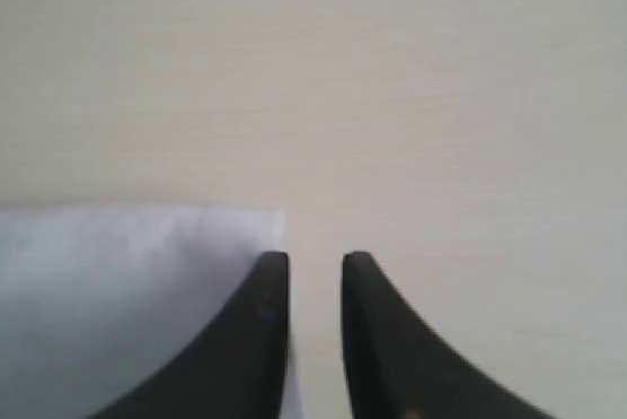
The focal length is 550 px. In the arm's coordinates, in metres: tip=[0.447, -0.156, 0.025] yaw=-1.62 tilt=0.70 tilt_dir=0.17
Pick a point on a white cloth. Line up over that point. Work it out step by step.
White cloth: pixel (79, 299)
Where the gripper would land: (338, 297)
Offset right in the picture: about -0.079 m
Offset up in the picture: about -0.001 m
Picture right, in the arm's axes = (cos(yaw), sin(yaw)) = (cos(-1.62), sin(-1.62)) = (-0.049, -0.999)
Picture up, in the arm's axes = (-sin(yaw), cos(yaw)) = (0.999, -0.049)
Move = offset right * picture right + offset up * picture up = -0.079 * (-0.049, -0.999) + (-0.001) * (0.999, -0.049) = (0.003, 0.079) m
Target = tip + move = (0.447, -0.156) + (0.003, 0.079) = (0.450, -0.077) m
Distance to move = sqrt(0.003^2 + 0.079^2) = 0.079 m
Lined up already (within 0.02 m)? 0.079 >= 0.02, so no
